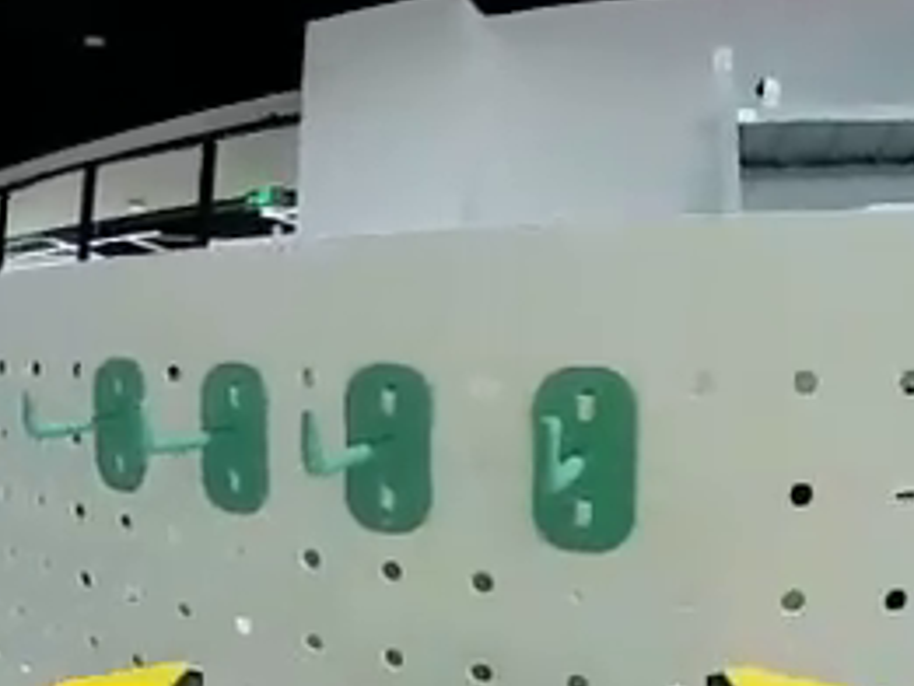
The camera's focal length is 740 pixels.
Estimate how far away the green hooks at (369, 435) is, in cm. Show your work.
Real size: about 4.4 cm
Endpoints: (369, 365), (369, 526)
Size in the image = 526 - 365 = 161 px
Depth = focal length * real size / size in the image = 740 * 4.4 / 161 = 20.2 cm
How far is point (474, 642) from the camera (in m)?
0.182
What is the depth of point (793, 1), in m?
2.407
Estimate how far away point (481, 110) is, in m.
2.817
